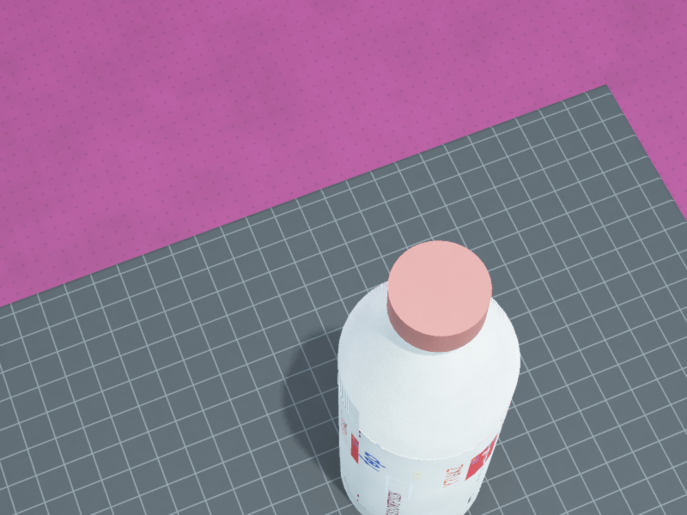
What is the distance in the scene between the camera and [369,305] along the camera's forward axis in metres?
0.422

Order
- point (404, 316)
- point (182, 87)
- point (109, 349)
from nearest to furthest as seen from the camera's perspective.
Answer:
point (404, 316) < point (109, 349) < point (182, 87)

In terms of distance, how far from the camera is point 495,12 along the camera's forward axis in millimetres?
1412

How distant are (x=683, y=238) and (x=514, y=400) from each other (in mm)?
110

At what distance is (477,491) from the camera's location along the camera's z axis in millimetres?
524

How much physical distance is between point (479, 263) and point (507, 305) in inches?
7.77

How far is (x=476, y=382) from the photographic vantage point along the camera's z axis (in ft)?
1.336

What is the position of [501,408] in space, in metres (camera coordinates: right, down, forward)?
(0.051, 0.048, 0.423)

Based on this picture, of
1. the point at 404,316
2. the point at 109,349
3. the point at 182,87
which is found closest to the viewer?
the point at 404,316

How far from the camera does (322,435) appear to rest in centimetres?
55.4

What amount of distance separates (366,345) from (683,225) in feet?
0.774

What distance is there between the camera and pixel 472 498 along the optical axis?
0.525m

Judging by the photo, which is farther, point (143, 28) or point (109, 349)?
point (143, 28)

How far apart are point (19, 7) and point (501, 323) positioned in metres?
1.110

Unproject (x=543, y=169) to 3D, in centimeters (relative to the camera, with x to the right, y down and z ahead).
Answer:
(9.1, -4.0, 60.6)

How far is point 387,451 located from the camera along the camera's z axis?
0.438 metres

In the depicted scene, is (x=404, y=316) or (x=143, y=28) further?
(x=143, y=28)

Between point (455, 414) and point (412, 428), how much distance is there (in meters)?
0.015

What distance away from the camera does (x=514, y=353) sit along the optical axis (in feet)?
1.400

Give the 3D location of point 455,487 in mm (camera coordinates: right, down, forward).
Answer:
(40, 83, 478)

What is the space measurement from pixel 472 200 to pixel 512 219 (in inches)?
0.78

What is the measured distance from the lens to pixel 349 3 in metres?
1.417
